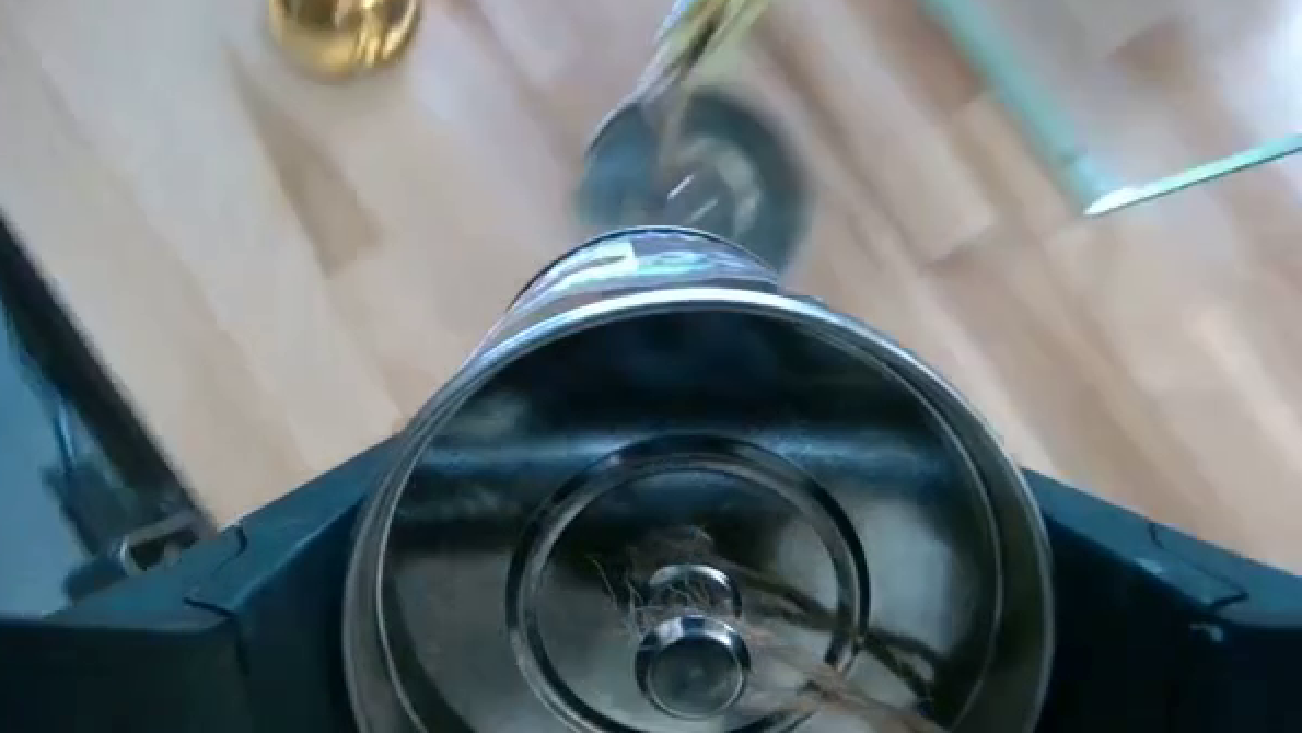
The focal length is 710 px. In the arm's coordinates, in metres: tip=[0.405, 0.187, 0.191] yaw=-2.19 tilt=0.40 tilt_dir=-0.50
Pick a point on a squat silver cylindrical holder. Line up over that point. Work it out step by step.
Squat silver cylindrical holder: pixel (701, 502)
Going straight down, the gripper lands at: (685, 458)
Error right in the image ≈ 0.000 m
Error up in the image ≈ 0.000 m
Image right, in the arm's axes = (cos(yaw), sin(yaw)) = (cos(-2.19), sin(-2.19)) = (-0.580, -0.814)
Image up, in the arm's axes = (-sin(yaw), cos(yaw)) = (0.814, -0.580)
Move = error right * image right + error up * image up = 0.000 * (-0.580, -0.814) + 0.000 * (0.814, -0.580) = (0.000, 0.000) m
New position = tip + move = (0.405, 0.187) + (0.000, 0.000) = (0.405, 0.187) m
Distance to move = sqrt(0.000^2 + 0.000^2) = 0.000 m
Lined up already (within 0.02 m)? 0.000 < 0.02, so yes
